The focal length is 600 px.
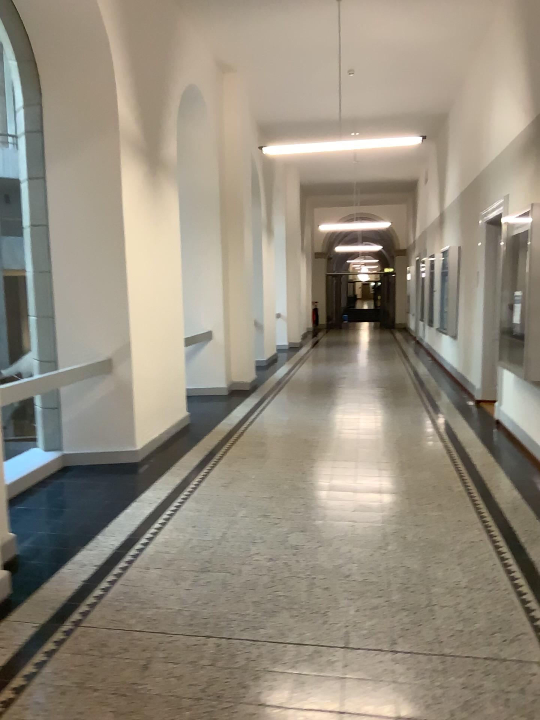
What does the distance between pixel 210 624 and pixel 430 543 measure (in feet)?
4.88

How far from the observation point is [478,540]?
3.61 metres

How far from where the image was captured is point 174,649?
2557 millimetres

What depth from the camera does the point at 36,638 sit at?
2.66 metres

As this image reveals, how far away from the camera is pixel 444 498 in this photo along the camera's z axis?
4.32 meters

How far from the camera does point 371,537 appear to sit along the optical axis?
12.1 ft

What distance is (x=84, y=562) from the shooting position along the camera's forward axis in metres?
3.41

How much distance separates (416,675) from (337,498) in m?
2.01

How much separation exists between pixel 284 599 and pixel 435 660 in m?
0.79

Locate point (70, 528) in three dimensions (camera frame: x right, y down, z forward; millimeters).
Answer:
(-1294, 1101, 3873)

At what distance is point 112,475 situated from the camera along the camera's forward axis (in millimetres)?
4941

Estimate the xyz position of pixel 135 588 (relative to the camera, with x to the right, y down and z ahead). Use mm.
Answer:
(-703, 1188, 3105)

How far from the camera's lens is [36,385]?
4.21m

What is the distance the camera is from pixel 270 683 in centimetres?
234

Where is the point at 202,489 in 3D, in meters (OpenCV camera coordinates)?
(-0.52, 1.00, 4.59)
